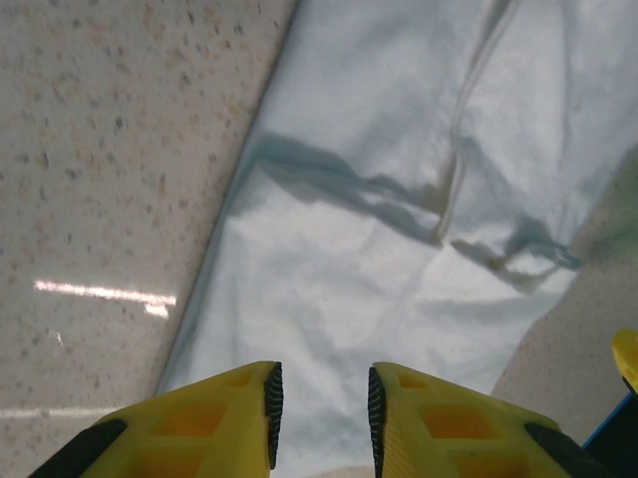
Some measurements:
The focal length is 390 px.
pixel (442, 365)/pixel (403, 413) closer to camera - Pixel (403, 413).
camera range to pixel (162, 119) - 0.144 m.
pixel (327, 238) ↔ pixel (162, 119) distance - 0.090 m.
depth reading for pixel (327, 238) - 0.191 m.
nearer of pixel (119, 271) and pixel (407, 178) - Pixel (119, 271).
